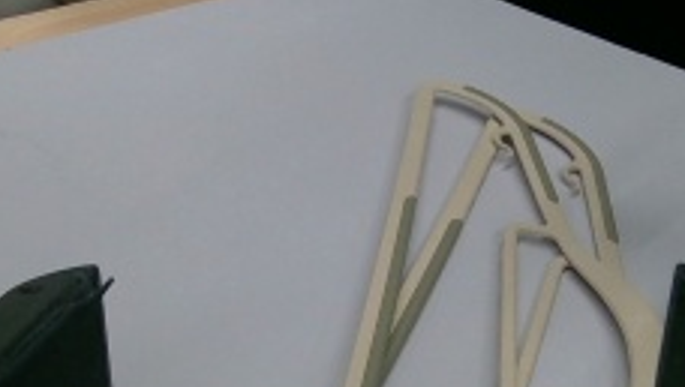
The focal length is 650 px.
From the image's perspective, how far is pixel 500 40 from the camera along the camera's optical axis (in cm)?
53.3

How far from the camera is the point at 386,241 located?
308 millimetres

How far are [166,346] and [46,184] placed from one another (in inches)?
4.99

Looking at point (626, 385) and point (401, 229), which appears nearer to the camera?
point (626, 385)

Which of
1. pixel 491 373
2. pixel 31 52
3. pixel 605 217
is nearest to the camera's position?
pixel 491 373

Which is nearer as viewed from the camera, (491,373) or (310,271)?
(491,373)

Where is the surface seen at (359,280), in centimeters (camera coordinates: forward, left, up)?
(29.0, -0.7, -3.9)

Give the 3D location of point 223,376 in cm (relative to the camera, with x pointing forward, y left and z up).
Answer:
(23.8, 4.5, -6.9)

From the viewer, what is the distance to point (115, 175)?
334 mm

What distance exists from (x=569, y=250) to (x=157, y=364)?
0.200 m

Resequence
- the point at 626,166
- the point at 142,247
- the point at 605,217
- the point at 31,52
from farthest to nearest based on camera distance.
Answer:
the point at 31,52
the point at 626,166
the point at 605,217
the point at 142,247

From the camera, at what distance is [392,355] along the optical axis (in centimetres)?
25.4

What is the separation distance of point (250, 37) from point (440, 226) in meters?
0.239

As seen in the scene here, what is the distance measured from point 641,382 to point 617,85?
29.0 centimetres

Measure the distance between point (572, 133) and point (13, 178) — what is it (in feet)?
1.055

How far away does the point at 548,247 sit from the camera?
0.326m

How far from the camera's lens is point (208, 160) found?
354mm

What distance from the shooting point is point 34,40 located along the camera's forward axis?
49.0 centimetres

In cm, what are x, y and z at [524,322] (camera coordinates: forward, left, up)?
(28.0, -7.8, -5.6)

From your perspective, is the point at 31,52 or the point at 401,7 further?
the point at 401,7

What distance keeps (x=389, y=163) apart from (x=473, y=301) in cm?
11.0

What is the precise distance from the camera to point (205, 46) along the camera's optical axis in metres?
0.467

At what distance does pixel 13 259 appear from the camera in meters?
0.276
